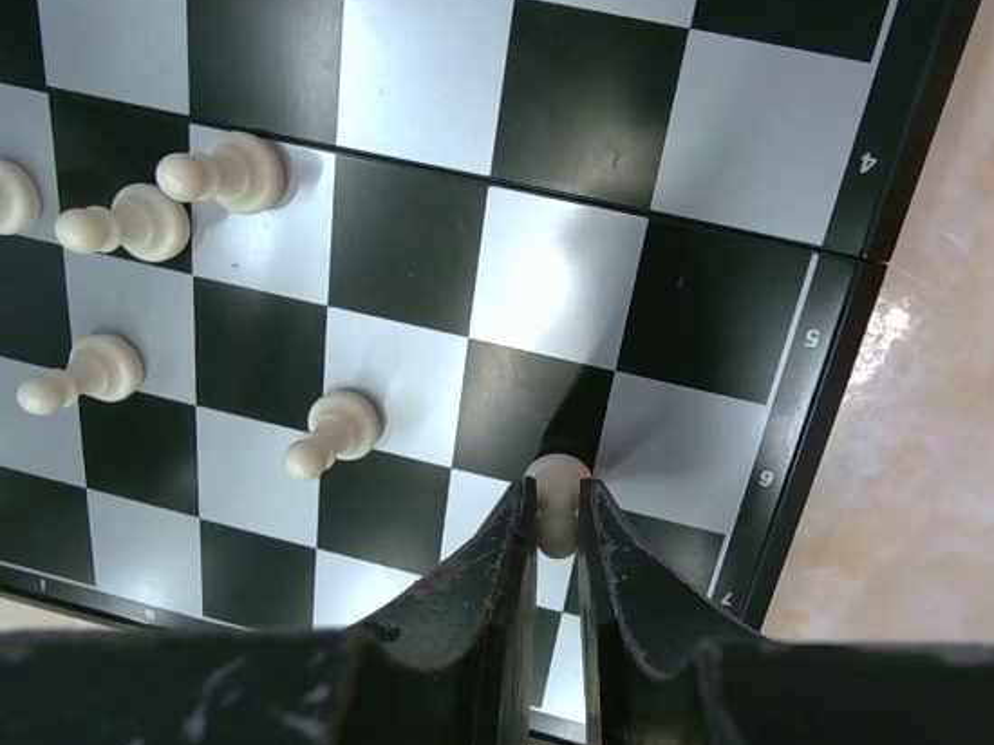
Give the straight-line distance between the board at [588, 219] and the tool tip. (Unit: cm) 5.6
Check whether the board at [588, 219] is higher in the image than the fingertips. yes
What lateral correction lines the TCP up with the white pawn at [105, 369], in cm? left: 10.3
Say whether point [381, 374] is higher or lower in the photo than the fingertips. higher
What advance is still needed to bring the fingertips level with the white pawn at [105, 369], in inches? 1.0
